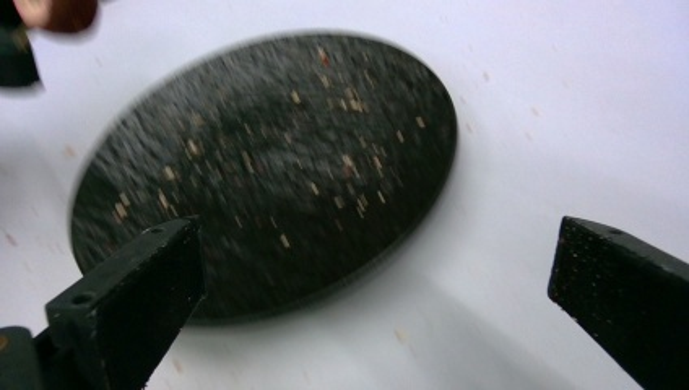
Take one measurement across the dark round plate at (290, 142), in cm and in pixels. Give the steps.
Actual size ≈ 19.9 cm
Edge pixels: (78, 264), (446, 91)
Size in the image = √((446 - 78)² + (264 - 91)²) = 407 px
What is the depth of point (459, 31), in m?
0.259
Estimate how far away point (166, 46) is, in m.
0.331
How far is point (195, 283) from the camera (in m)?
0.085
